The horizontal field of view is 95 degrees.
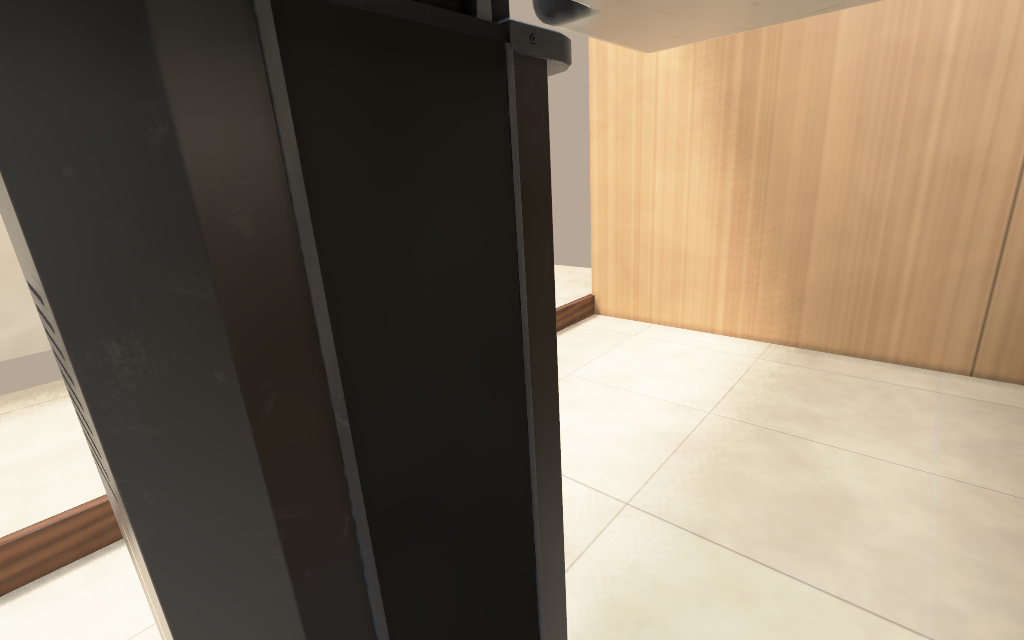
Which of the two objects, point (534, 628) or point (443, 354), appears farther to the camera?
point (534, 628)

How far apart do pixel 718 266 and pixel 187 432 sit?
7.999 feet

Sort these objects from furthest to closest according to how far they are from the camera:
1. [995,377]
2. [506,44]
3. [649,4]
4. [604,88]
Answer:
[604,88]
[995,377]
[649,4]
[506,44]

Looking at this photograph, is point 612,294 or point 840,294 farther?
point 612,294

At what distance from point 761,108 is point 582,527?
1.885 m

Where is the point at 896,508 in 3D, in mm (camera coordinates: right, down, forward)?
(954, 468, 1166)

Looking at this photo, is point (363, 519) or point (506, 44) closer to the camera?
point (363, 519)

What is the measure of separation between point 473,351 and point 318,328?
9.2cm

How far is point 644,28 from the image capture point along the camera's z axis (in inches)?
13.16

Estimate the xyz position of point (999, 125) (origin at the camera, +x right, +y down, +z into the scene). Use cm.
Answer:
(164.0, -65.4, 158.1)

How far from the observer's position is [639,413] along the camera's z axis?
169.1cm

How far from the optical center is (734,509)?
3.930ft

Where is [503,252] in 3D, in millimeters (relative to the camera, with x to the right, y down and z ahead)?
(-5, -38, 268)

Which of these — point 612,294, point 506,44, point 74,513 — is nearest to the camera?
point 506,44

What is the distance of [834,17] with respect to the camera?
5.855 feet

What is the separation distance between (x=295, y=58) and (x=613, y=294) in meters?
2.667

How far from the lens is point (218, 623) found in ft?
0.671

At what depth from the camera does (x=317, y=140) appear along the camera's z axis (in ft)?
0.590

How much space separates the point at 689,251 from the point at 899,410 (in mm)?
1107

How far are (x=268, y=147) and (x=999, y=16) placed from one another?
2.331 meters

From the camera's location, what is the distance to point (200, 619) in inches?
8.00

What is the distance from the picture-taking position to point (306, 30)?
0.560ft

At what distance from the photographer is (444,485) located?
261 millimetres
